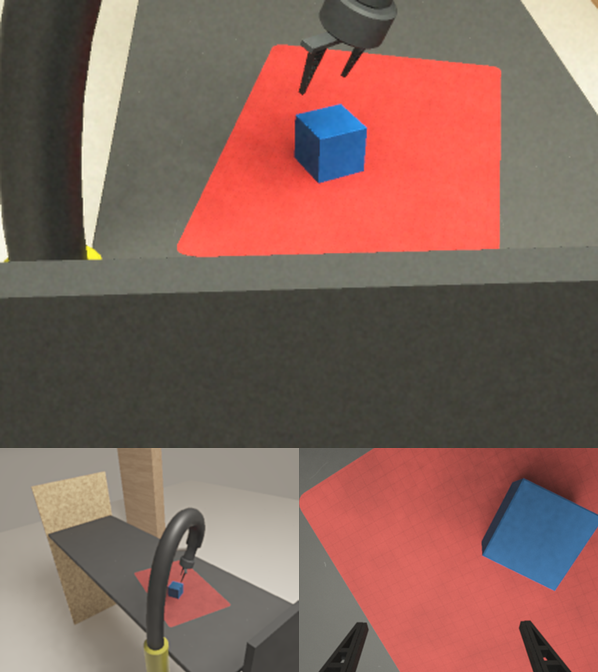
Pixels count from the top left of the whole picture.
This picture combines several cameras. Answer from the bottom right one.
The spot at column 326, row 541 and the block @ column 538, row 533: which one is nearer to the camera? The block @ column 538, row 533
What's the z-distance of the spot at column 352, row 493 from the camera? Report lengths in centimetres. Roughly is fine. 21 cm
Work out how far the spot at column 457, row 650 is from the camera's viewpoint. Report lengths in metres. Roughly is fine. 0.24 m
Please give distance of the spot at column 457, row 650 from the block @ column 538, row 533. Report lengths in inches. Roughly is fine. 6 in
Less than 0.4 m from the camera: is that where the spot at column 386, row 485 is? Yep
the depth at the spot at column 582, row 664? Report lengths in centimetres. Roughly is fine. 23 cm
